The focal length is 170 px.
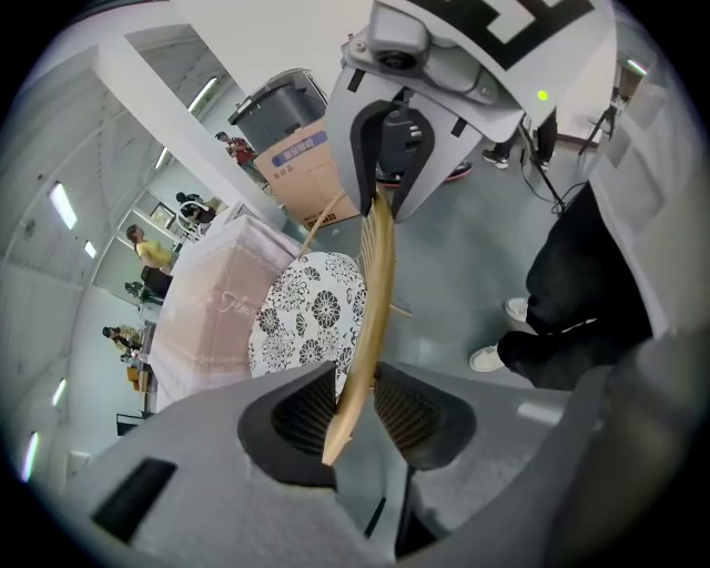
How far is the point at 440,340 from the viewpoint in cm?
68.1

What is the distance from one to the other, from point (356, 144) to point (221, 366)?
52.6 cm

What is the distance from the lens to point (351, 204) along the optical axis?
3.758ft

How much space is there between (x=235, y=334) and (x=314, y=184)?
1004 mm

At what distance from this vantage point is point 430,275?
82.5 centimetres

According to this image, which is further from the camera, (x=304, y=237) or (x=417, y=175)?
(x=304, y=237)

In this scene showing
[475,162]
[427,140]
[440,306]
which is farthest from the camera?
[475,162]

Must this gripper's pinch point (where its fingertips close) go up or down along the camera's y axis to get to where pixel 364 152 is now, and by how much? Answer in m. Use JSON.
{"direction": "up", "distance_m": 0.148}

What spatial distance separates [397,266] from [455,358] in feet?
1.792

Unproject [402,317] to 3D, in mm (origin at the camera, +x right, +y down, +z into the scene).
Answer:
(228, 178, 791)

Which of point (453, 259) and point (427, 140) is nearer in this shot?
point (427, 140)

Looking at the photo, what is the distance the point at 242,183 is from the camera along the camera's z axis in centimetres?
112.3

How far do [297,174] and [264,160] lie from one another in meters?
0.236

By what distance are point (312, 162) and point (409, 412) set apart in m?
1.169

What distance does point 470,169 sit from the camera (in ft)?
3.359

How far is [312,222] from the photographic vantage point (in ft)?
4.196

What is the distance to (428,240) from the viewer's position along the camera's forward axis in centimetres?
91.5

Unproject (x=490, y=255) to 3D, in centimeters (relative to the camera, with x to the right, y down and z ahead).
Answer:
(71.6, -13.6, 74.0)

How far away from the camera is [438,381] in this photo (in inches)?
2.43

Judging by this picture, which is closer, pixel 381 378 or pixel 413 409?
pixel 413 409

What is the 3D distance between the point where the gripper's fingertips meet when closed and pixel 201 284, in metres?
0.553

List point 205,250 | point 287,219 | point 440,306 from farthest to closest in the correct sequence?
point 287,219 > point 440,306 > point 205,250

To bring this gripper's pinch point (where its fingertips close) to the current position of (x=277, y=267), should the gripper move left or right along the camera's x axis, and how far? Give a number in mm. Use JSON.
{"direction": "left", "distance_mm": 286}

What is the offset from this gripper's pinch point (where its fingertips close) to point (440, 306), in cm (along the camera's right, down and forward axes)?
(39.9, 6.8, 63.3)

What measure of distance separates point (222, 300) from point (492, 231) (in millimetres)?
1252

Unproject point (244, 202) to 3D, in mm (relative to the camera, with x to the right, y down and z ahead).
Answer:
(-945, -675, 1199)

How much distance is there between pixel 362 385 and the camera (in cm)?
8.7
